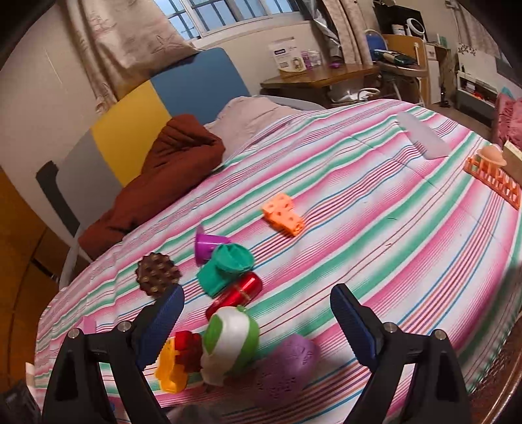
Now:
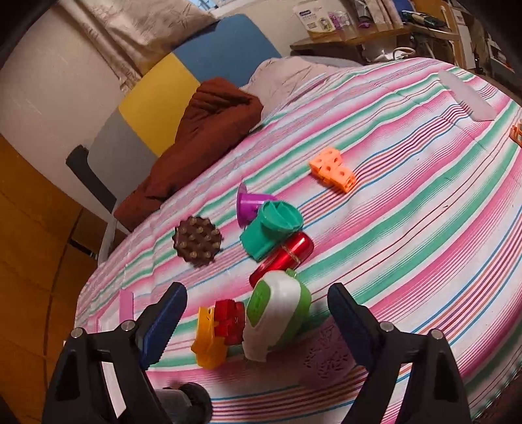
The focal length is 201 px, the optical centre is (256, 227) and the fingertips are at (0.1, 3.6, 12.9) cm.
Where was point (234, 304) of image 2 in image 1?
[191, 335]
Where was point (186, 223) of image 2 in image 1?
[148, 259]
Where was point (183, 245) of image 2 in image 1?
[145, 280]
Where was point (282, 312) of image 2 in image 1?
[234, 343]
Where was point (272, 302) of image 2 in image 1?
[224, 334]
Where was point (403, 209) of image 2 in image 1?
[348, 249]
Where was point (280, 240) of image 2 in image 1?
[233, 279]
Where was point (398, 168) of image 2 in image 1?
[346, 211]
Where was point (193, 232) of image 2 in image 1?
[155, 268]
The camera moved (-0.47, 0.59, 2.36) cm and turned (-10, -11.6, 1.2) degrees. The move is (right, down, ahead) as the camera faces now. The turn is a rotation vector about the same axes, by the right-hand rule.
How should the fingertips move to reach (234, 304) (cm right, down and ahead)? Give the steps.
Match in image 1: (191, 335)
Lens distortion: too large to triangulate
Estimated depth ≈ 18.2 cm
Right of the camera ≈ -2.2 cm
Down from the camera ≈ 7.3 cm
From the fingertips = (right, down, depth) − fingertips = (-2.2, 7.3, 18.2) − (0.1, 3.6, 12.9) = (-2.3, 3.7, 5.3) cm
Would the fingertips close on that exact spot? no
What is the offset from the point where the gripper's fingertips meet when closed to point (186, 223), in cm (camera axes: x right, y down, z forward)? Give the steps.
Match in image 1: (148, 259)
Lens distortion: too large to triangulate
Estimated depth ≈ 25.1 cm
Right of the camera ≈ -9.2 cm
Down from the camera ≈ -0.5 cm
From the fingertips = (right, down, depth) − fingertips = (-9.2, -0.5, 25.1) − (0.1, 3.6, 12.9) = (-9.3, -4.1, 12.2) cm
Would the fingertips close on that exact spot? no
